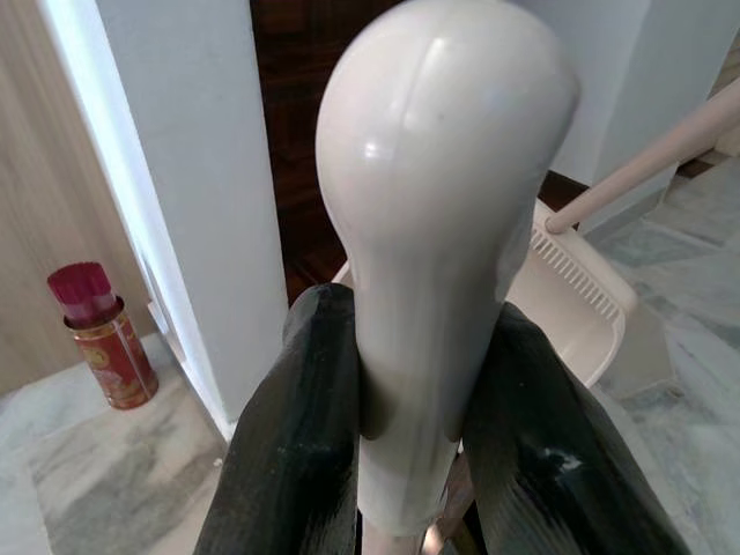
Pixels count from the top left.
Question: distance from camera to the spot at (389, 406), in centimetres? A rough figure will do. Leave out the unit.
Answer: 8

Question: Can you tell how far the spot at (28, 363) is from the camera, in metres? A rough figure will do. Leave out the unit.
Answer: 1.01

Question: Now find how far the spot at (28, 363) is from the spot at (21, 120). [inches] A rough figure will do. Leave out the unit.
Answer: 20

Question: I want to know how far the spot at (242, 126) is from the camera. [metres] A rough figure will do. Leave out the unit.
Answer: 0.57

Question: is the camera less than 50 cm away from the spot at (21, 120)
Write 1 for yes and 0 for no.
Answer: 0

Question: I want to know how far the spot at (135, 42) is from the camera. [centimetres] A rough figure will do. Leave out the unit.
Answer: 47

